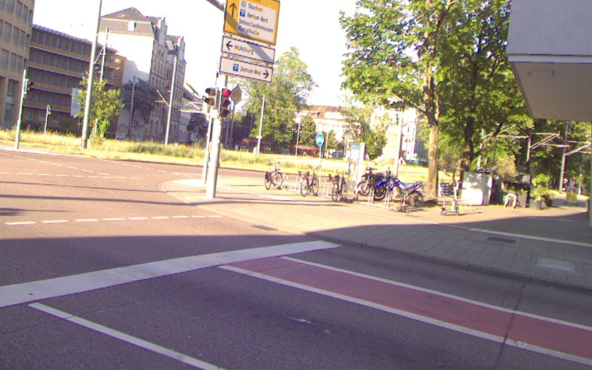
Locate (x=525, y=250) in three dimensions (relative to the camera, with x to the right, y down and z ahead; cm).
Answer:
(513, 139, 1436)

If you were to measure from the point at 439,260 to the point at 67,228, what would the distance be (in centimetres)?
681

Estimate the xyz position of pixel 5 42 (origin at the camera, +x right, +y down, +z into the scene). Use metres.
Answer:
(-38.85, -18.26, 73.54)

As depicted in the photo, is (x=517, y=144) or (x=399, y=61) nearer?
(x=399, y=61)

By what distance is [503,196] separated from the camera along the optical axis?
119 ft

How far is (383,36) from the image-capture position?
25388 millimetres

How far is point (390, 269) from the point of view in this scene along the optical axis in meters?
10.0

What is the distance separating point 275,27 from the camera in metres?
17.6

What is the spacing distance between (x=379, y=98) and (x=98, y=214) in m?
16.9

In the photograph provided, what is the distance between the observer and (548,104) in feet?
68.5

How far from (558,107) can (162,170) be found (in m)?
16.3

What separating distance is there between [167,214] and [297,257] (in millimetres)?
3738

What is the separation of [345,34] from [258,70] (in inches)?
448

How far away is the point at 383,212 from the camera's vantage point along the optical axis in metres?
21.7

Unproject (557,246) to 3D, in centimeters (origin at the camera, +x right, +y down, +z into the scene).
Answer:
(662, 148, 1639)

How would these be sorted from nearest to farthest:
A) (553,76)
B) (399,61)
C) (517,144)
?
1. (553,76)
2. (399,61)
3. (517,144)

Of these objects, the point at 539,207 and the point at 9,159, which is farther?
the point at 539,207

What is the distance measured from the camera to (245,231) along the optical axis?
467 inches

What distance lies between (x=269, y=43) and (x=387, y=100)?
10959 mm

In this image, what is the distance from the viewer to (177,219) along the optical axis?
38.5 ft

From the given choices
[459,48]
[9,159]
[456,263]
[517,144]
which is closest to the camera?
[456,263]

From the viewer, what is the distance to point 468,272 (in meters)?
11.3

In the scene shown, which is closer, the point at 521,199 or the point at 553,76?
the point at 553,76
